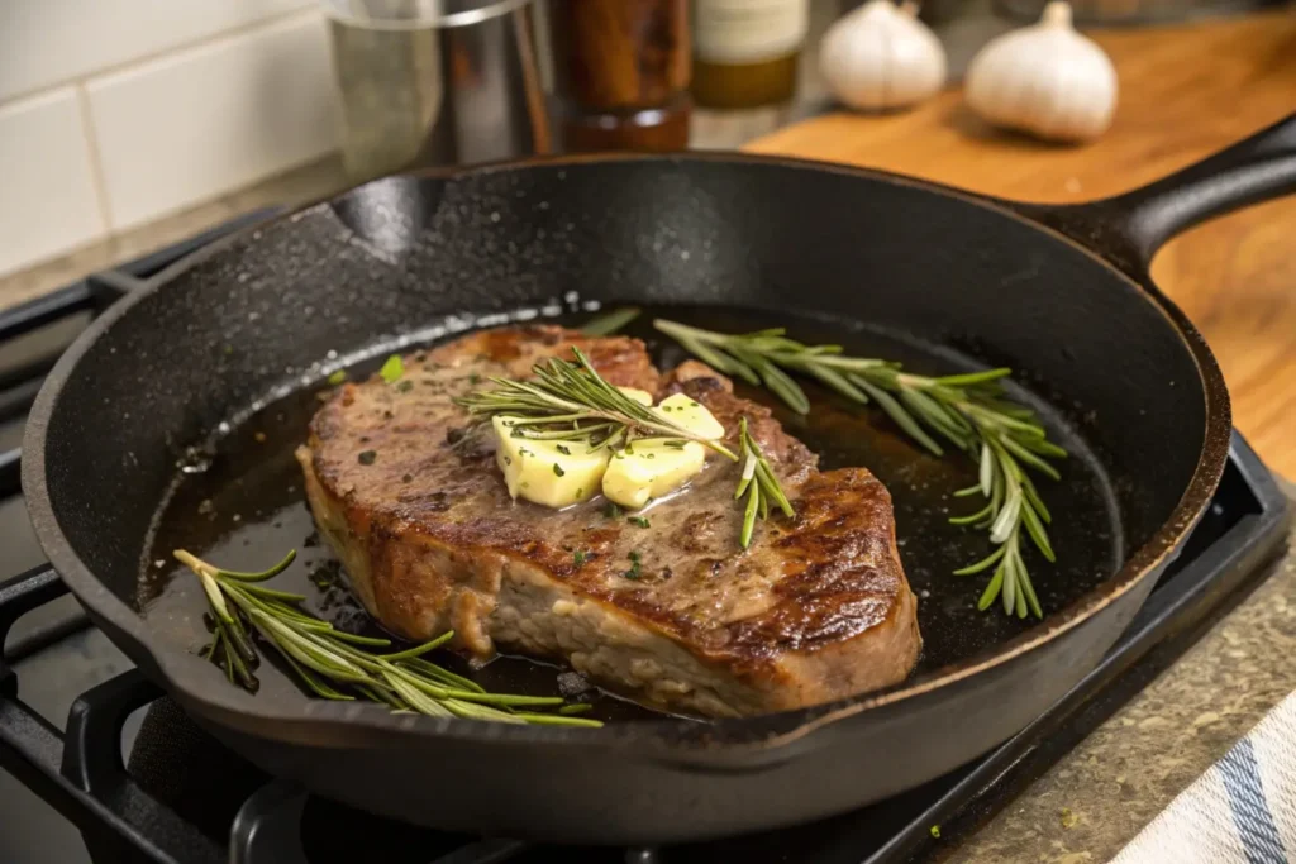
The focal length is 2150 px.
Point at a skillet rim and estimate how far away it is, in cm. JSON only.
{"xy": [639, 733], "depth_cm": 44.0}
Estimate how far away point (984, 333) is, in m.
0.685
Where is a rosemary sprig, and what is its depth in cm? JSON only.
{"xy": [344, 654], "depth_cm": 52.9}
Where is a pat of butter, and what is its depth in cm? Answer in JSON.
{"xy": [661, 457], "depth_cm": 56.3}
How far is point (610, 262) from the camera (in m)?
0.722
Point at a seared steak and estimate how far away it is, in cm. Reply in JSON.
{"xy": [584, 554], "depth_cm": 54.6}
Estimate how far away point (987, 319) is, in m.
0.683
